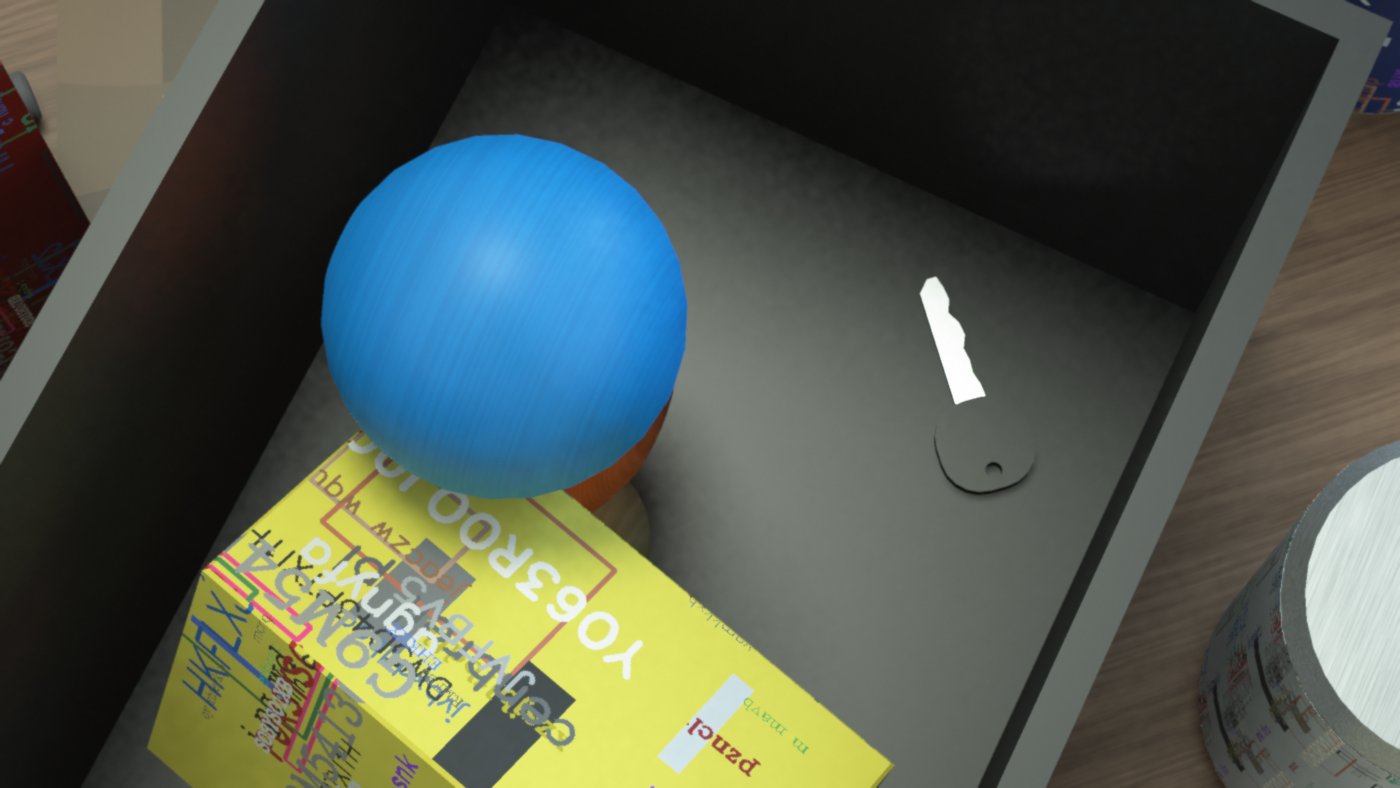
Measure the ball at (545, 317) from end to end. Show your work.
Actual span ~ 6.7 cm
Edge pixels: (322, 317), (686, 317)
Span in the image = 686 - 322 = 364 px
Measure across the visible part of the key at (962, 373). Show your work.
Actual span ~ 5.4 cm
Edge pixels: (933, 278), (998, 491)
Span in the image = sqrt((998 - 933)**2 + (491 - 278)**2) = 223 px
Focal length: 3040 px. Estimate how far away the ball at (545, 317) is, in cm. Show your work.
Distance = focal length * actual span / span in the image = 3040 * 6.7 / 364 = 56.0 cm
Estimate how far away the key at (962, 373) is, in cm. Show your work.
Distance = focal length * actual span / span in the image = 3040 * 5.4 / 223 = 73.6 cm
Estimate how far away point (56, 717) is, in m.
0.65
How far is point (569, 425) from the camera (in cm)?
54.8
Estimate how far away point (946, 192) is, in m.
0.73
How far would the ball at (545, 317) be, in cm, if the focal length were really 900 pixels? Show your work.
Distance = focal length * actual span / span in the image = 900 * 6.7 / 364 = 16.6 cm
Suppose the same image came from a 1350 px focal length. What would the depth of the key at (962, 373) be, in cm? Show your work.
Distance = focal length * actual span / span in the image = 1350 * 5.4 / 223 = 32.7 cm
